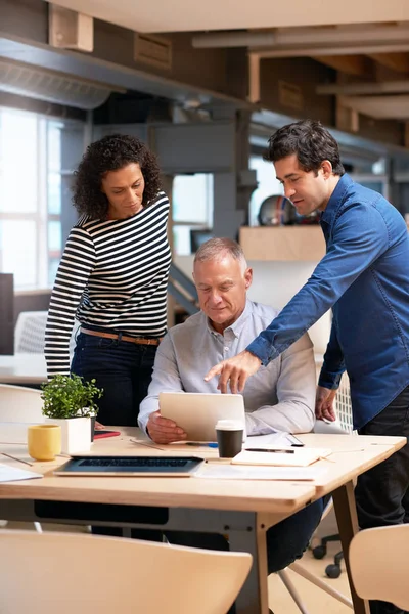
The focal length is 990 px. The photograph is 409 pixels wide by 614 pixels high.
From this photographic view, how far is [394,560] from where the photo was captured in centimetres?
211

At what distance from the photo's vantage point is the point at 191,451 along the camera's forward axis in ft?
8.69

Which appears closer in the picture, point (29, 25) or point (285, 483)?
point (285, 483)

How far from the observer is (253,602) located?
2.09m

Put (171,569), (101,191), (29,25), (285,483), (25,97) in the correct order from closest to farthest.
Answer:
(171,569), (285,483), (101,191), (29,25), (25,97)

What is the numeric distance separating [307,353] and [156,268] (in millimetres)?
725

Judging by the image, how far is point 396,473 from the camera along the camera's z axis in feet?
9.55

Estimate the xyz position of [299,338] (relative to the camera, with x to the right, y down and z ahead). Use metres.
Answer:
(0.27, 0.09, 2.83)

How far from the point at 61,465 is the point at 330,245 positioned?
1.04 meters

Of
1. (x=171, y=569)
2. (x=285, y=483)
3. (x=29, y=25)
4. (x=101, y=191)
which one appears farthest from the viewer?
(x=29, y=25)

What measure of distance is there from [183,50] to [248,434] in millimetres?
4756

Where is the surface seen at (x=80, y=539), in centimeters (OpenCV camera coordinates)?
(-22, 41, 176)

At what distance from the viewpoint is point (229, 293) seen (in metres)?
2.99

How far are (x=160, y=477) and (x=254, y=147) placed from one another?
34.2ft

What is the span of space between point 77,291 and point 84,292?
0.13 meters

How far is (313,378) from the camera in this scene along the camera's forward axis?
2.94 meters

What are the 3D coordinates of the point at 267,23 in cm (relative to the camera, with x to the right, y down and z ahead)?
(37, -165, 578)

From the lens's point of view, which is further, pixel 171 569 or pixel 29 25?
pixel 29 25

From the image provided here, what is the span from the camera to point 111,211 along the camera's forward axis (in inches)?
136

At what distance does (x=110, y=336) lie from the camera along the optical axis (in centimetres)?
337

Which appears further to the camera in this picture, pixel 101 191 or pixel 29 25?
pixel 29 25

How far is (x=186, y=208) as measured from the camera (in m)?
13.1

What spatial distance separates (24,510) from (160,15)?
394cm
